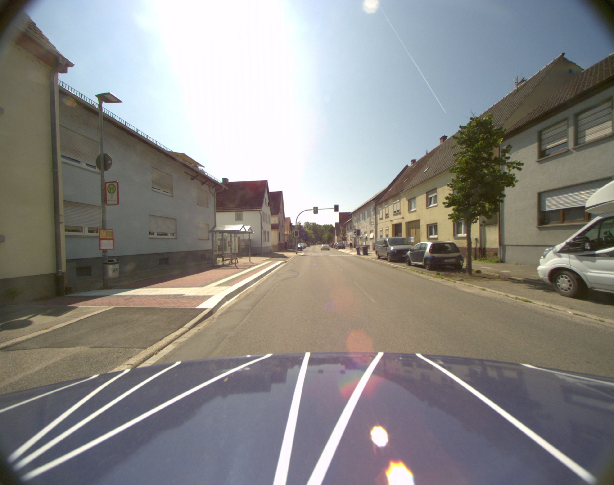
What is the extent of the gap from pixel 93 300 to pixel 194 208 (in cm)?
1139

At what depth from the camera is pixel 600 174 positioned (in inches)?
322

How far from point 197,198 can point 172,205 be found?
10.5 feet

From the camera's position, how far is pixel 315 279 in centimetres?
980

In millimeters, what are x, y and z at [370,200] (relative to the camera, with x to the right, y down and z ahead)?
(12192, -8741, 42213)

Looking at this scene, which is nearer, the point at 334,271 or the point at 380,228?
the point at 334,271

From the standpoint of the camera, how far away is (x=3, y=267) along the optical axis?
5.04m

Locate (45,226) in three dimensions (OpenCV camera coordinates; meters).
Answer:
(-7.14, -0.49, 5.86)

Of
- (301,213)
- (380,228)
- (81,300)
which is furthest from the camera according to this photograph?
(380,228)

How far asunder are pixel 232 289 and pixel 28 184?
5792mm

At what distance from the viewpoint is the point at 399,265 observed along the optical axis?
14.7 meters

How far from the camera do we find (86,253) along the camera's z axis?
8.70m

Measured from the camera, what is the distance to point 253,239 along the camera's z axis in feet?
93.5

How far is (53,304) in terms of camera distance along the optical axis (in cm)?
577

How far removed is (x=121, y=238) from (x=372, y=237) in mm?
32804

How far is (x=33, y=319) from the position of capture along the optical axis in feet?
15.0

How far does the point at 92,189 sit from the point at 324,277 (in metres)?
10.6

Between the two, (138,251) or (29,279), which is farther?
(138,251)

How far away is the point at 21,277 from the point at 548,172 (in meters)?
19.1

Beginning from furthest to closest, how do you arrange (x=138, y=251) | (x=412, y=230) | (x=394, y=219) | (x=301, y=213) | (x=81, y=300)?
(x=301, y=213)
(x=394, y=219)
(x=412, y=230)
(x=138, y=251)
(x=81, y=300)

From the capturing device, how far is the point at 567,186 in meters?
9.18

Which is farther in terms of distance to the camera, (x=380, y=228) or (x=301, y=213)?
(x=380, y=228)

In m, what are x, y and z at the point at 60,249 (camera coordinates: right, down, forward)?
(-7.10, 0.14, 6.18)
